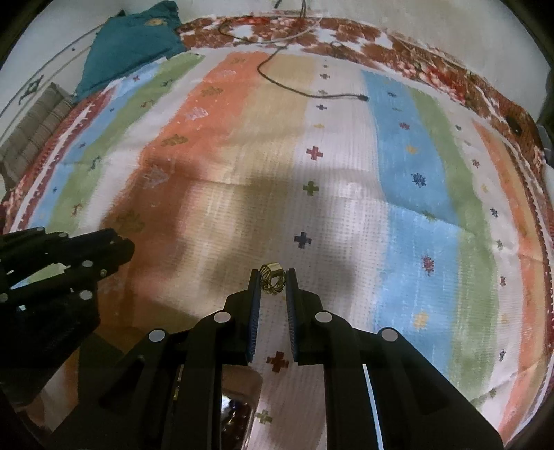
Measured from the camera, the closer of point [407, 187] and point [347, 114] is point [407, 187].
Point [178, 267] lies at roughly 187 mm from the camera.
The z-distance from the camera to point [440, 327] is 155 mm.
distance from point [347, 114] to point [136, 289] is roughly 357 mm
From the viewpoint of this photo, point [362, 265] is 185 mm away.
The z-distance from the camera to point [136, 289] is 172 mm.
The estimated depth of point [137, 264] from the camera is 182 mm.
